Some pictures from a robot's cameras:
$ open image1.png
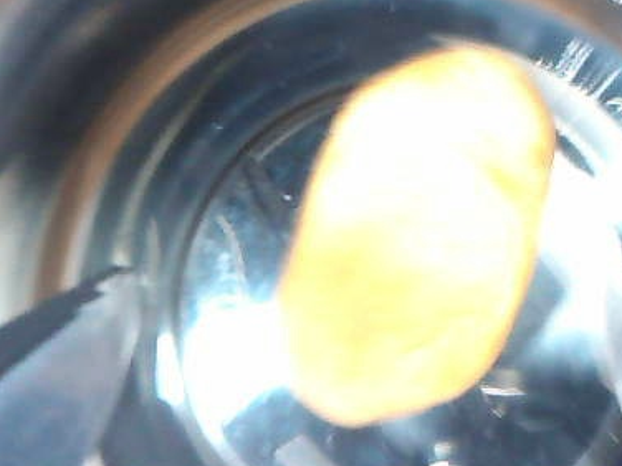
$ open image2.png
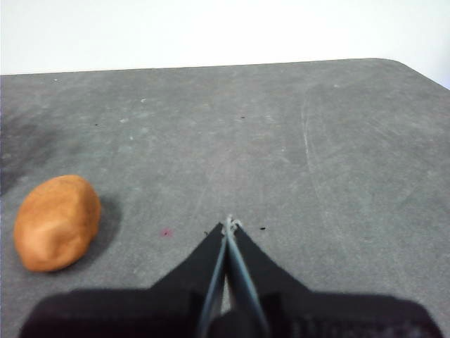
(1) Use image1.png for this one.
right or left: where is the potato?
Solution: Right.
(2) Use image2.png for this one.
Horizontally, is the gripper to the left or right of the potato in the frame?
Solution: Right.
